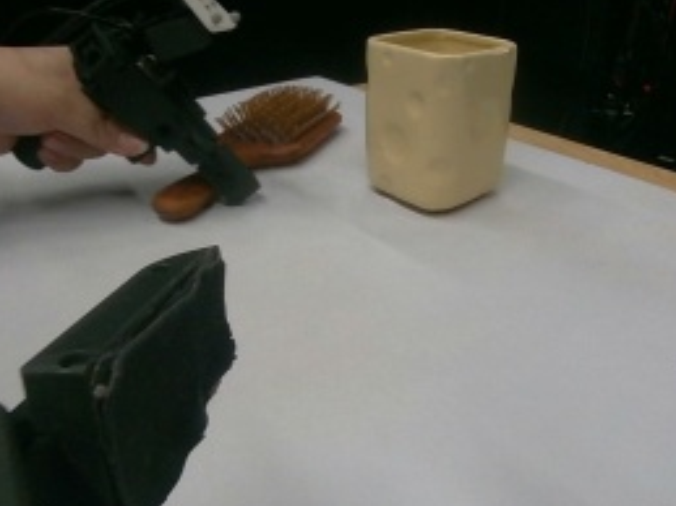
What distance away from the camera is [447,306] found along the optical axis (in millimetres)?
303

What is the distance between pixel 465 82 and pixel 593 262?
138mm

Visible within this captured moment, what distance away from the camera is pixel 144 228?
15.37 inches

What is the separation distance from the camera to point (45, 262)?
0.356m

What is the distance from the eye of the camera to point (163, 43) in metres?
0.354

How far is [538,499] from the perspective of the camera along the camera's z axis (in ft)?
0.651

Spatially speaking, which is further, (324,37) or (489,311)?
(324,37)

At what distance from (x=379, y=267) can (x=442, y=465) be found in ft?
0.477

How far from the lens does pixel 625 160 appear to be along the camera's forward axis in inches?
20.72

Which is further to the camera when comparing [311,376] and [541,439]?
[311,376]

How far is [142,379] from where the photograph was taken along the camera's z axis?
73 mm

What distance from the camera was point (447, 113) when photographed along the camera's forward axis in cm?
35.4

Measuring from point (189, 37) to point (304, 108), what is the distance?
6.86 inches

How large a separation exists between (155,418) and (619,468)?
7.67 inches

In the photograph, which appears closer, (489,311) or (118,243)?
(489,311)

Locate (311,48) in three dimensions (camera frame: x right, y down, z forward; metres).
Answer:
(-0.061, -0.510, 1.421)

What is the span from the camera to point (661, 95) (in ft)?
6.115

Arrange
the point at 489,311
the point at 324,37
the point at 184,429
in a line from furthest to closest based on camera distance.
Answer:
the point at 324,37 > the point at 489,311 > the point at 184,429

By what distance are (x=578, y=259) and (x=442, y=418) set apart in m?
0.163

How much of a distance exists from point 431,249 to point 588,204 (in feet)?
0.468

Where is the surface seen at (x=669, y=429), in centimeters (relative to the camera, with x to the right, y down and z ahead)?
(13.7, 7.3, 22.1)

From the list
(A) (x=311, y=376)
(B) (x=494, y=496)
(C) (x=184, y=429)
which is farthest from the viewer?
(A) (x=311, y=376)

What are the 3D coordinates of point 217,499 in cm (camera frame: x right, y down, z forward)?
(-4.2, 8.8, 20.8)
